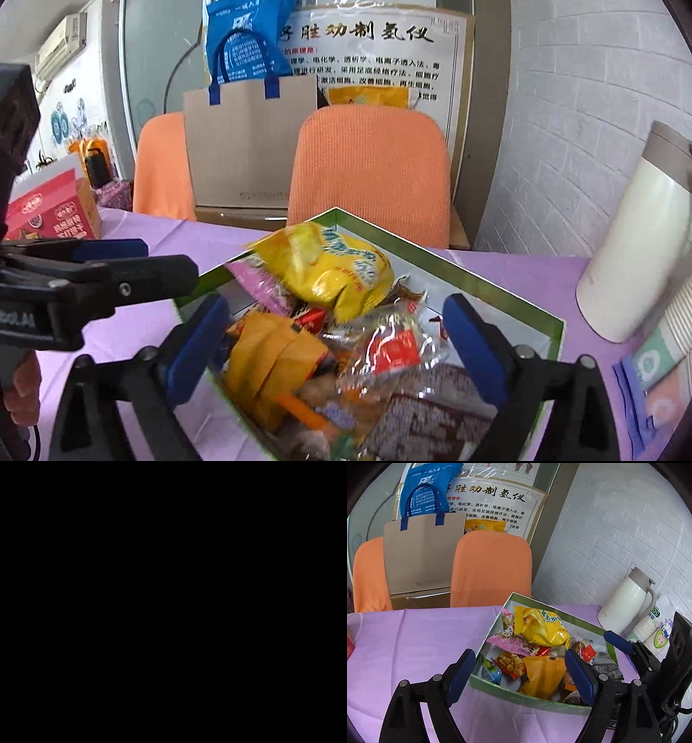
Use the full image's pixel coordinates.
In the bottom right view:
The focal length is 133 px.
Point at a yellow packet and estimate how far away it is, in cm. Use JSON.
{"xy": [541, 629], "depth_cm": 19.9}
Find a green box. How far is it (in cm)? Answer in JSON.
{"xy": [526, 697], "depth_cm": 14.2}
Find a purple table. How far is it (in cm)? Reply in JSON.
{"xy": [412, 635], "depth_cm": 21.1}
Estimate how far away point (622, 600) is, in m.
0.344
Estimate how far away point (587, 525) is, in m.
0.532
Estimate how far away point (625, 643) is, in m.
0.151
